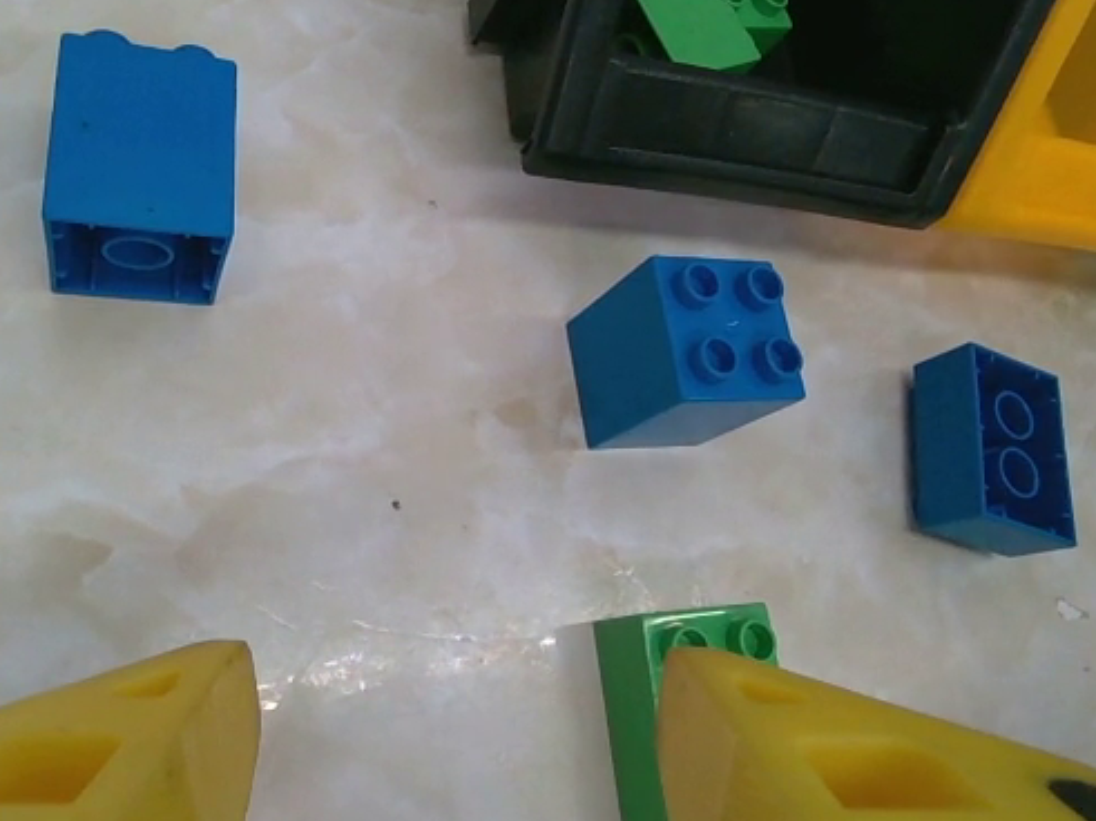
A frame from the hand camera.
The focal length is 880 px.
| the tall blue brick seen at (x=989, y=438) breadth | 0.038 m |
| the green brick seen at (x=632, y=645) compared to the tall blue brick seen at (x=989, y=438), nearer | the green brick |
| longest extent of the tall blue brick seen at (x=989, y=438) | 0.053 m |
